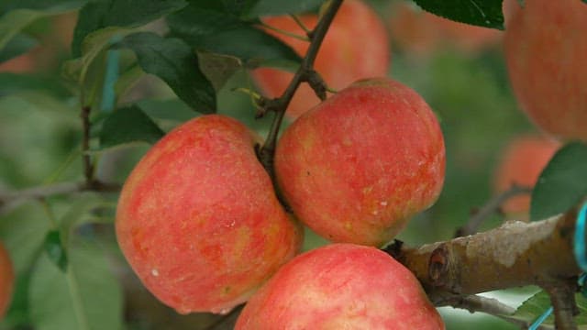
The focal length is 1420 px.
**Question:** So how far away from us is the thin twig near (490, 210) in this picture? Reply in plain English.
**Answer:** The thin twig near (490, 210) has a depth from the camera of 82.7 cm.

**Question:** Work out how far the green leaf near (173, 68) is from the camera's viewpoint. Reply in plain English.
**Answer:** From where the picture was taken, the green leaf near (173, 68) is about 66.3 cm away.

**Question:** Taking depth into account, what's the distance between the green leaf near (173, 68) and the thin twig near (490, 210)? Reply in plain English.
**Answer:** The green leaf near (173, 68) and the thin twig near (490, 210) are 24.7 cm apart.

